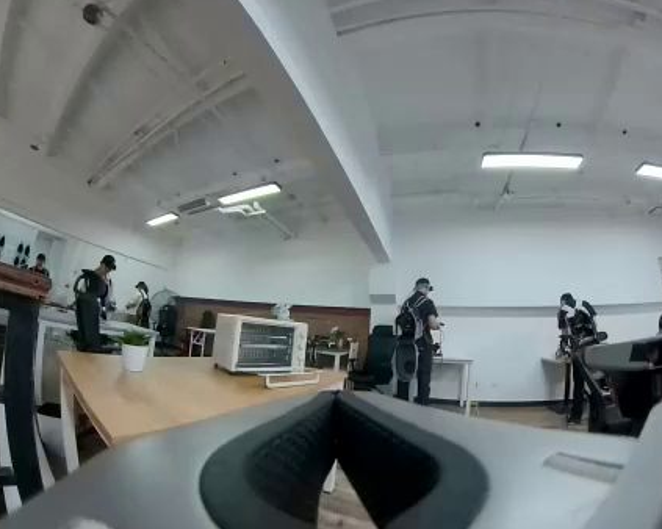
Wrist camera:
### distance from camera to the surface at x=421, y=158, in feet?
Around 10 ft

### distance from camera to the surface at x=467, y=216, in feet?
Around 12 ft

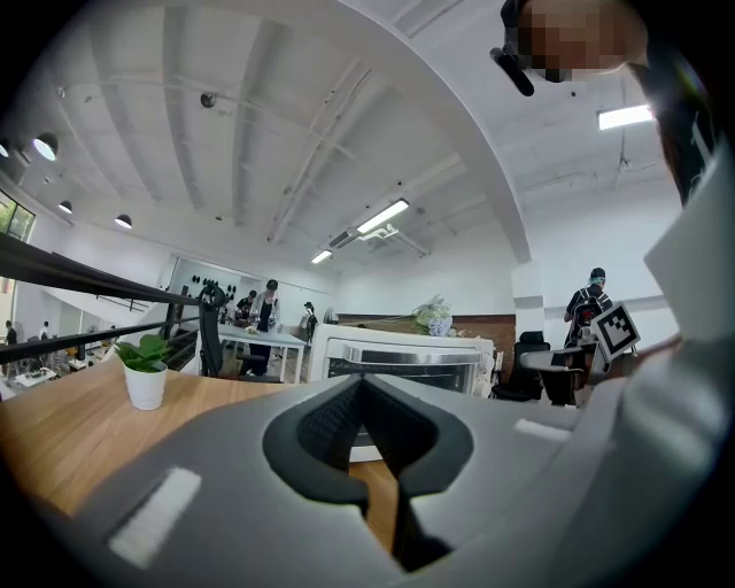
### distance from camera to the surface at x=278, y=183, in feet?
Around 10 ft

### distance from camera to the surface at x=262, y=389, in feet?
Around 2 ft

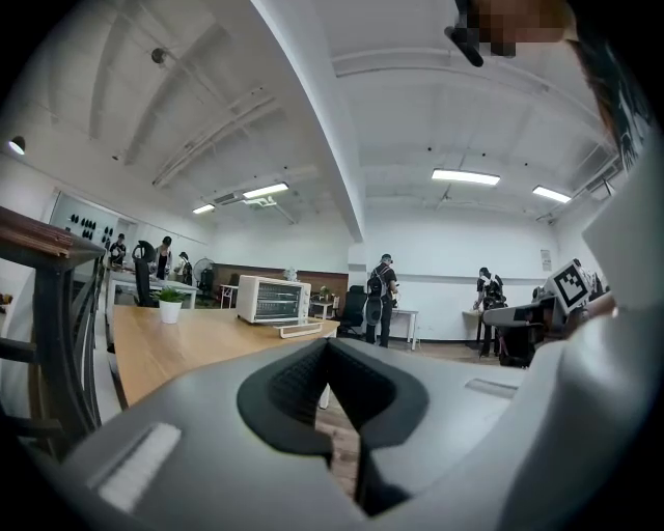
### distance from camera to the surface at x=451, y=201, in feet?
Around 9 ft

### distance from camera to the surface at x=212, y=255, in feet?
Around 17 ft

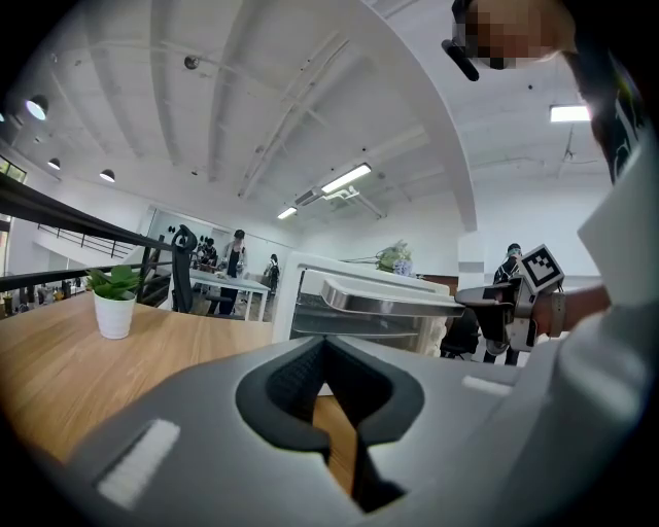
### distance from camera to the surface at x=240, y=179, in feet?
Around 14 ft

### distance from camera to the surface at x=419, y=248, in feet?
Around 9 ft

